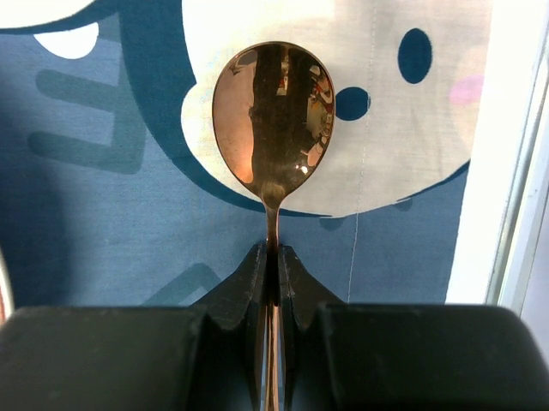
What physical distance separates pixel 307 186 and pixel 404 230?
0.052 meters

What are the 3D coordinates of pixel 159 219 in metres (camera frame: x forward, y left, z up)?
(0.141, 0.047, -0.006)

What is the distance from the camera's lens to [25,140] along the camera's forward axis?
0.126 meters

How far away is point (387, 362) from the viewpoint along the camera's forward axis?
30mm

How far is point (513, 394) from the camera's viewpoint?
0.093 feet

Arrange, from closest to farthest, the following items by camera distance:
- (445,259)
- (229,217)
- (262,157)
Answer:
(262,157)
(229,217)
(445,259)

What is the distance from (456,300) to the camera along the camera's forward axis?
0.569ft

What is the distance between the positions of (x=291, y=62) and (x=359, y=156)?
0.052 meters

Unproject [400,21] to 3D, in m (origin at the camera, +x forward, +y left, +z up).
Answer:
(0.131, -0.050, 0.071)

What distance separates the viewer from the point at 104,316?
0.110 ft

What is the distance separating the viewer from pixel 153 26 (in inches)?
4.74

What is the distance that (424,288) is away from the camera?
168 millimetres

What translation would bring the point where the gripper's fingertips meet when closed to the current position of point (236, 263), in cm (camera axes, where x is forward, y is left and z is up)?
(0.1, 1.6, -0.6)

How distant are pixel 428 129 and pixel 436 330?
5.19 inches

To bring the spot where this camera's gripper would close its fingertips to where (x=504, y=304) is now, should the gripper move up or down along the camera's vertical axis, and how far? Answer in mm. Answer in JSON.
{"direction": "down", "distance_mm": 33}

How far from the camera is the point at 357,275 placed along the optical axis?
0.161m

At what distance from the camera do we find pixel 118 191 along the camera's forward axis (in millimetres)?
135

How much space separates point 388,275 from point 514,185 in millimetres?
74

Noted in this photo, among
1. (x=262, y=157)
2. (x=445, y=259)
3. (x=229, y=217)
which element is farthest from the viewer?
(x=445, y=259)

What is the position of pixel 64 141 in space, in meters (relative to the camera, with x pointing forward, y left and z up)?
(0.127, 0.079, 0.024)

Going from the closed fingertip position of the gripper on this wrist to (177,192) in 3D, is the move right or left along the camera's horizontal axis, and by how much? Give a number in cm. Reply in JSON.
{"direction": "left", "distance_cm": 3.8}

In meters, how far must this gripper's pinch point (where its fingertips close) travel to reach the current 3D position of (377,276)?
0.054

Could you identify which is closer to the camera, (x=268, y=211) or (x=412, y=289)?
(x=268, y=211)

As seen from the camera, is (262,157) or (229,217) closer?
(262,157)

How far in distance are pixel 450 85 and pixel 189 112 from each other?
0.109 metres

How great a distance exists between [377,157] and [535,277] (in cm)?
11.8

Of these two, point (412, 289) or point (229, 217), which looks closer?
point (229, 217)
